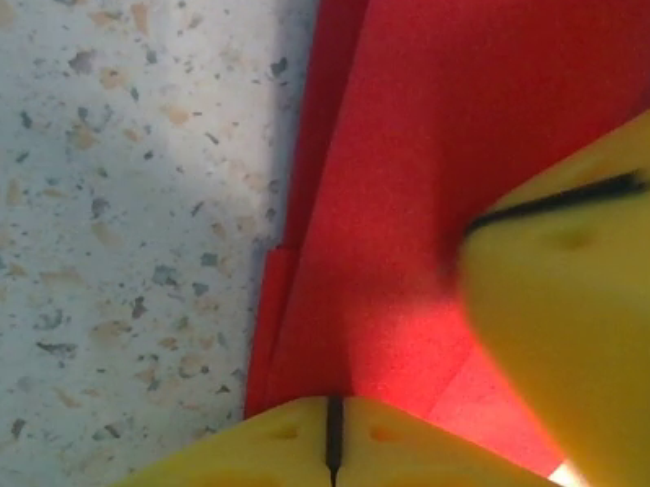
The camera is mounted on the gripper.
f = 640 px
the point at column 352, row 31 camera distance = 7.8 cm
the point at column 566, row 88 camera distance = 8.6 cm
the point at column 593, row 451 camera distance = 6.5 cm
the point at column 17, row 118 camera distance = 6.9 cm
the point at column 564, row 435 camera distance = 6.9 cm
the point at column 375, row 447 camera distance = 7.7 cm
